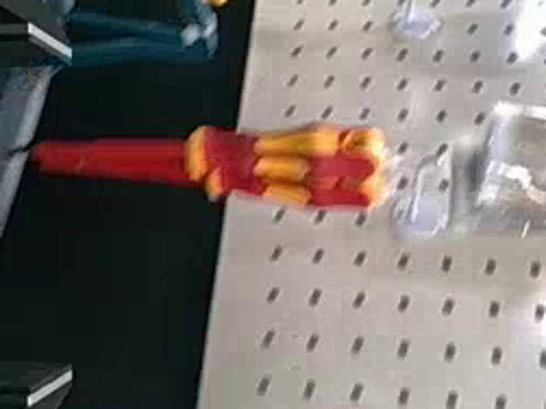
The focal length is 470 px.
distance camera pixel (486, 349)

The depth is 29.2 centimetres.

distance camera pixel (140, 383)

The depth is 34.2 centimetres.

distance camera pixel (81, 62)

The depth is 31.6 centimetres.

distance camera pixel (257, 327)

The depth is 31.1 centimetres.

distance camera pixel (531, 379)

The depth is 28.2 centimetres.

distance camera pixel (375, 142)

The depth is 23.9 centimetres.

